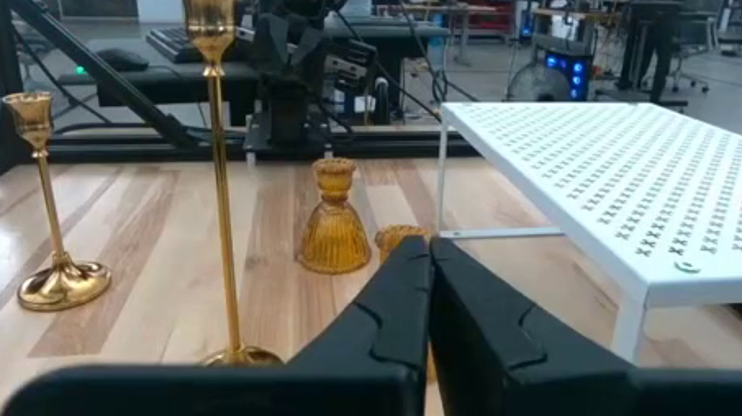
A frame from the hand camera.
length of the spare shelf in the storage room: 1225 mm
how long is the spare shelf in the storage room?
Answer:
the spare shelf is 1225 mm long.
Tell me the along-axis distance from the gripper's tips to the amber holder located at (x=334, y=223). A rough figure will do.
Answer:
13in
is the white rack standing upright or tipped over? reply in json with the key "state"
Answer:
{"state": "upright"}
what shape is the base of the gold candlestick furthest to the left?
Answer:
round, like a disc
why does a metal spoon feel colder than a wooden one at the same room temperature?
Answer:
metal conducts heat away from your hand faster than wood does.
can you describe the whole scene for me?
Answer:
a black gripper reaches over a wooden tabletop that has gold candlesticks, amber glass pieces and a white metal rack on it. behind the table there's a cluttered lab or workshop with a keyboard, a mouse, cables and other equipment.
